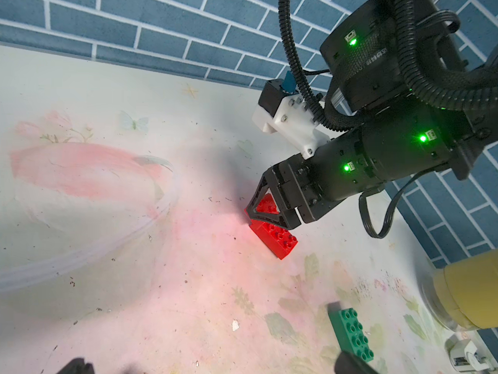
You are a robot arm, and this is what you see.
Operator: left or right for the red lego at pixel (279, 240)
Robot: right
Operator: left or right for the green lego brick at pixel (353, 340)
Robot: right
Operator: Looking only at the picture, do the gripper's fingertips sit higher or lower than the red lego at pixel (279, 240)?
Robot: Lower
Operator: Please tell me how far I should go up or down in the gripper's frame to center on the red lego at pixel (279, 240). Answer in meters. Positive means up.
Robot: -0.097
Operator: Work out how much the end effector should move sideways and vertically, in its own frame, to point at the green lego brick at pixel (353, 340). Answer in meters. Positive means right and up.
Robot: [0.182, -0.200]
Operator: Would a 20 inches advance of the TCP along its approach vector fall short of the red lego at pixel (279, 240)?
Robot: No
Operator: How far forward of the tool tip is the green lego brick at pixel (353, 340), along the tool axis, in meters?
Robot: 0.167
